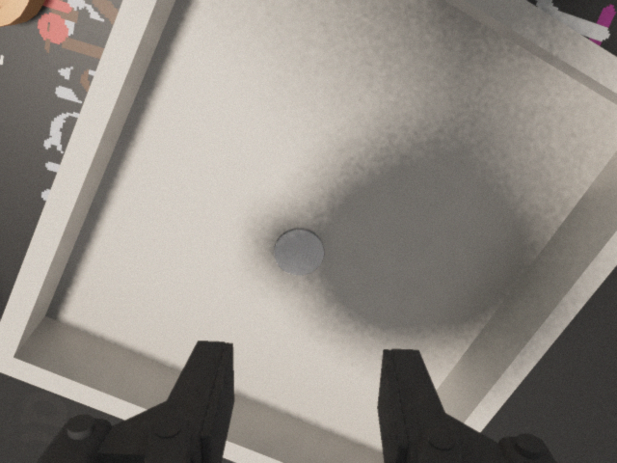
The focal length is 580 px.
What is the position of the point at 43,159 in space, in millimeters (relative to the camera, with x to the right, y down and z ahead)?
(-90, -24, 196)

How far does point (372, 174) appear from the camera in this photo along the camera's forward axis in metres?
0.197

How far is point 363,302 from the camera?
21.6 centimetres

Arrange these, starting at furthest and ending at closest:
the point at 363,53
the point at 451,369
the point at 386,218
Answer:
the point at 451,369 > the point at 386,218 > the point at 363,53

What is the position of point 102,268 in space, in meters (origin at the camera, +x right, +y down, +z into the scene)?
(-0.074, 0.013, 0.209)

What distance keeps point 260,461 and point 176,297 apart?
0.221 feet

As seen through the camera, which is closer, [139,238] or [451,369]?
[139,238]

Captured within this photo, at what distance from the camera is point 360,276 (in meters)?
0.212

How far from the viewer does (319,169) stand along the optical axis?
19.6cm

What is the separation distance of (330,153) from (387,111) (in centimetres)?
2.3

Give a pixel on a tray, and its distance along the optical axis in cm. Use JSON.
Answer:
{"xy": [349, 149], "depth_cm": 19.3}

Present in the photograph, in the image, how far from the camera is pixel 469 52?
182mm

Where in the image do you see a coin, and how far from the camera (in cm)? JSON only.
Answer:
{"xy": [299, 251], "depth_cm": 20.5}

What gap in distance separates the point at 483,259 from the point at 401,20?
0.292 ft

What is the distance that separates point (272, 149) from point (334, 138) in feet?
0.068

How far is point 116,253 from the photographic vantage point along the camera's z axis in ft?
0.677

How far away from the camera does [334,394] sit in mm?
232

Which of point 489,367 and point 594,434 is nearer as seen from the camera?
point 489,367

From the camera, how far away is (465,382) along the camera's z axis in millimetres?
216
